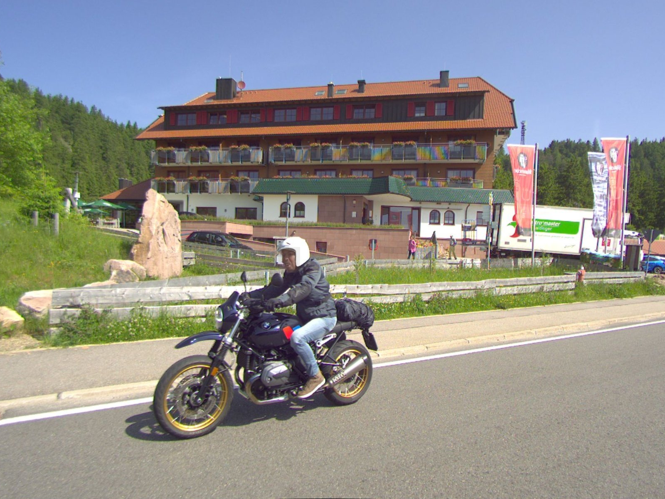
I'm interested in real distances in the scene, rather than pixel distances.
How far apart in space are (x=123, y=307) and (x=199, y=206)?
3852 centimetres

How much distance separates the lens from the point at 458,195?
35.0m

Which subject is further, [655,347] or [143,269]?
[143,269]

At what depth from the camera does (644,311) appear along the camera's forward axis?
11.1m

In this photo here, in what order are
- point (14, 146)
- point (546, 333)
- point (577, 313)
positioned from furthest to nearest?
point (14, 146) → point (577, 313) → point (546, 333)

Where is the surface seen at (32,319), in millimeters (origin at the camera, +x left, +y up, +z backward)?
(4825, -1086, -6535)

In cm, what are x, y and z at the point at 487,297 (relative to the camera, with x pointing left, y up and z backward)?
(-414, -122, -1093)

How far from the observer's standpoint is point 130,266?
9.56 meters

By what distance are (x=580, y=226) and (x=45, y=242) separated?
25675 millimetres

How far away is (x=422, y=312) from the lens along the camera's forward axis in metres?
9.36

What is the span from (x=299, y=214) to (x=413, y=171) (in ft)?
39.9

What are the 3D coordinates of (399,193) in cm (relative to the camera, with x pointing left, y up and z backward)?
(-525, 422, -3230)

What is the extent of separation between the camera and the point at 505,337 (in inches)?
299

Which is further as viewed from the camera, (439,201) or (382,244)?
(439,201)

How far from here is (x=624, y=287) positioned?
1541 centimetres

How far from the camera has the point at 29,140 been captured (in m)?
13.1

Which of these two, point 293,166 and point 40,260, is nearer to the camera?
point 40,260

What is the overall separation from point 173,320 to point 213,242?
14.5m

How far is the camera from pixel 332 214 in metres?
33.0

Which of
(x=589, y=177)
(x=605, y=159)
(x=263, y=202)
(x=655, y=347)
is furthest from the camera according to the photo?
(x=263, y=202)

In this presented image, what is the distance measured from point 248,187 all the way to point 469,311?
3289cm

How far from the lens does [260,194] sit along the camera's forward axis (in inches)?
1343

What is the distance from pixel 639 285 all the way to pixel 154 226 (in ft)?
58.1
